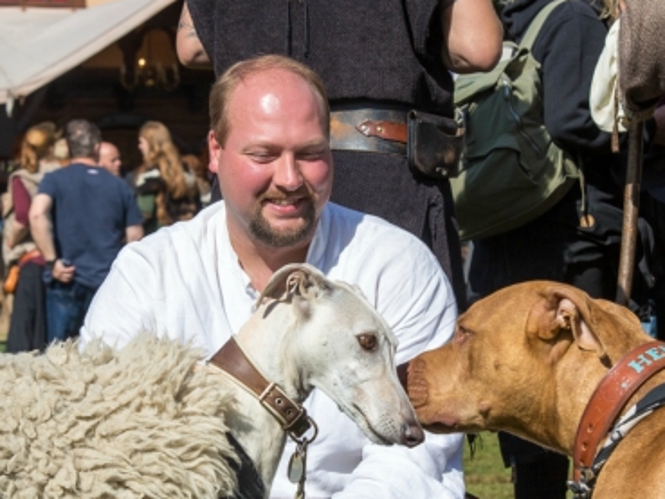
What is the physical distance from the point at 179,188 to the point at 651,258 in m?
9.73

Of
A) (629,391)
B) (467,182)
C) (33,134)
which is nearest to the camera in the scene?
(629,391)

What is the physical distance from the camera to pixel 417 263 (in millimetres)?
3744

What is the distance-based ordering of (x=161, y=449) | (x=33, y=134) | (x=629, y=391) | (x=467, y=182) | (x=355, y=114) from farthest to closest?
(x=33, y=134) > (x=467, y=182) > (x=355, y=114) > (x=629, y=391) > (x=161, y=449)

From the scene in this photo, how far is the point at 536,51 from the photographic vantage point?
18.3ft

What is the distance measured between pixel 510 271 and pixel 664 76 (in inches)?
68.4

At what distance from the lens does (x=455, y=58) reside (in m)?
4.38

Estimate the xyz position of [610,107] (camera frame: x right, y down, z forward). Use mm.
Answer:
(916, -470, 5070)

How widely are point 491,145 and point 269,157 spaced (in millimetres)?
2116

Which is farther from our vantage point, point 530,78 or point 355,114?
point 530,78

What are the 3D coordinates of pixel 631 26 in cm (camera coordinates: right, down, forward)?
(79, -59, 408)

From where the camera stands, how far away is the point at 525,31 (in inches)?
225

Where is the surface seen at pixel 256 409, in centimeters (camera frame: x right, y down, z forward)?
(-15, 33, 307)

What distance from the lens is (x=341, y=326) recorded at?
309cm

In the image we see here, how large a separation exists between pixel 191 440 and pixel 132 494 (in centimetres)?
16

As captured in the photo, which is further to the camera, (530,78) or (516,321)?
(530,78)

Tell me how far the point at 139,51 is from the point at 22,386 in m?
19.5

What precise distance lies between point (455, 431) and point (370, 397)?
62 cm

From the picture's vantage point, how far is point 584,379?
3.53 metres

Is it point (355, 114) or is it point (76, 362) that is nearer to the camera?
point (76, 362)

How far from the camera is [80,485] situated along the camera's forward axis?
2773 millimetres

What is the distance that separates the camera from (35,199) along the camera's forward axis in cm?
1178

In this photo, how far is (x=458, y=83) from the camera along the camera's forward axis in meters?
5.92
